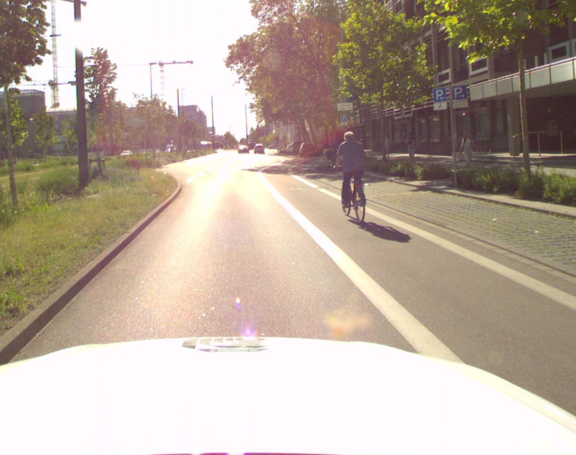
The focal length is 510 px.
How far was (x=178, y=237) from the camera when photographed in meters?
8.72

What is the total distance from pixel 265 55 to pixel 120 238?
3714 centimetres

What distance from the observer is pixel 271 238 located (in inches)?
335

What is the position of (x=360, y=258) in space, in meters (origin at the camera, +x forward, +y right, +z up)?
(7.12, 0.90, -0.37)

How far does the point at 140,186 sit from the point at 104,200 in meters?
5.35

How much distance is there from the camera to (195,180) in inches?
925

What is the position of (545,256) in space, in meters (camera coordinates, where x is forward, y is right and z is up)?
(7.08, 3.17, -0.30)

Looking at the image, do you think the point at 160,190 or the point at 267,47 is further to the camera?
the point at 267,47

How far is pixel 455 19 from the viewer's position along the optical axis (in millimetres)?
13138

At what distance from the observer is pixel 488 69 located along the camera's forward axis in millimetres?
27403

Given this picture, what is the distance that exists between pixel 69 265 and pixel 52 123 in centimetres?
4383

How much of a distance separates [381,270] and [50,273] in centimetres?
395

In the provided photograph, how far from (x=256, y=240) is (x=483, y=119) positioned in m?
26.1

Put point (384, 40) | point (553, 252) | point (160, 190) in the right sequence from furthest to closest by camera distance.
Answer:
point (384, 40)
point (160, 190)
point (553, 252)

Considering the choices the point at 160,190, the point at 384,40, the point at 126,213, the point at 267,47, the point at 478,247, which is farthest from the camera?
the point at 267,47

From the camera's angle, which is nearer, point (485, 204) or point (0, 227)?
point (0, 227)

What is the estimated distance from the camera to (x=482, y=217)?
1036cm

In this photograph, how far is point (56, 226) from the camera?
8628 millimetres

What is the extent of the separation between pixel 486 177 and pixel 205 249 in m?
9.31

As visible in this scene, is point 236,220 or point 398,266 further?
point 236,220

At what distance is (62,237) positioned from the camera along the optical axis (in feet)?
25.8

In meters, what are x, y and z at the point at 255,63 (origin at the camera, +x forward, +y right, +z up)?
(43.11, -2.94, 14.09)

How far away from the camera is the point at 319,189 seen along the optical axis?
59.9 feet
